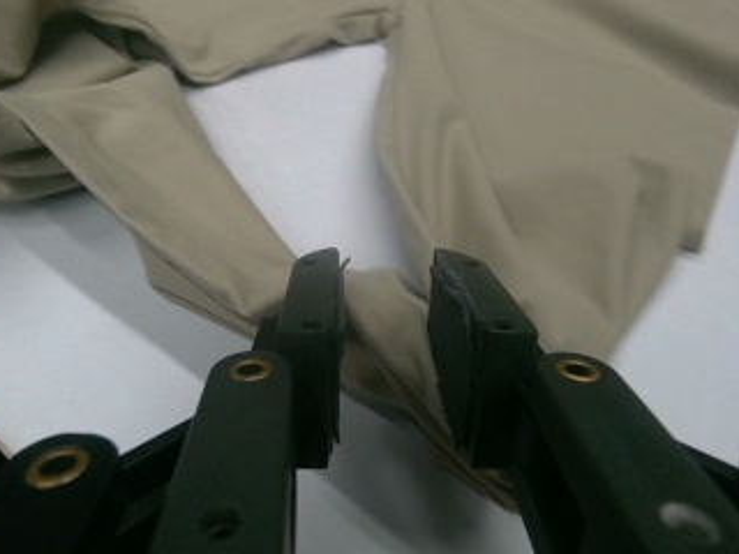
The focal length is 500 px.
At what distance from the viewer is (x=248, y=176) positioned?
0.631 feet

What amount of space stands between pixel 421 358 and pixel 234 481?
2.76 inches

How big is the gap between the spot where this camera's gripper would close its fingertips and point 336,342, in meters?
0.037

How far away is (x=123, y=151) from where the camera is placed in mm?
173

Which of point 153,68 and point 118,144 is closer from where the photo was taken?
point 118,144

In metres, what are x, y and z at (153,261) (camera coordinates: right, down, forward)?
(-0.068, -0.005, 0.154)

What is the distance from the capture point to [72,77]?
8.22 inches

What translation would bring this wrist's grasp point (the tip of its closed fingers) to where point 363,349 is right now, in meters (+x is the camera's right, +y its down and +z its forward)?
(-0.005, 0.012, 0.012)

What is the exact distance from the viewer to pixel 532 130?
20.9cm

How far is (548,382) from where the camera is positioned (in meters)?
0.070

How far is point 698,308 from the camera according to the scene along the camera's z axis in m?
0.161

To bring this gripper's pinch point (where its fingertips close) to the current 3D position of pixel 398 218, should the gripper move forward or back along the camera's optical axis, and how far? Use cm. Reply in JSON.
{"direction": "forward", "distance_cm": 5.9}

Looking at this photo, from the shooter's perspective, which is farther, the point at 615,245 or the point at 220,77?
the point at 220,77

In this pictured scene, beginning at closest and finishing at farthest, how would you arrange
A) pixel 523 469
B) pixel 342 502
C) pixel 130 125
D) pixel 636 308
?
pixel 523 469, pixel 342 502, pixel 636 308, pixel 130 125

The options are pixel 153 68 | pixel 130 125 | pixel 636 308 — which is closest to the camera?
pixel 636 308

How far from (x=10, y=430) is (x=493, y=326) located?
0.128m

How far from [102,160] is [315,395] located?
0.439ft

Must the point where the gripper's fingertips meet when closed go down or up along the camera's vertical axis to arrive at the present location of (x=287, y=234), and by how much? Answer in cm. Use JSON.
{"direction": "up", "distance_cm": 2.1}

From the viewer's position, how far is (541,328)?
13.9 cm

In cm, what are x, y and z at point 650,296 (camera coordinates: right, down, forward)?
(8.9, 0.6, 16.3)

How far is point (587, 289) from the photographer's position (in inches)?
6.24

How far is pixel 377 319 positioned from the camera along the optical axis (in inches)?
4.99

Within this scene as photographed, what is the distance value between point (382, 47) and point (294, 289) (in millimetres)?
211

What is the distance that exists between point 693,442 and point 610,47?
0.204 metres

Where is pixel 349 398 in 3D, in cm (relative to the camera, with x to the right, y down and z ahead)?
(-0.5, 3.0, 12.3)

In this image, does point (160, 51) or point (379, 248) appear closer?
point (379, 248)

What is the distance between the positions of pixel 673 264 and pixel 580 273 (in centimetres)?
3.6
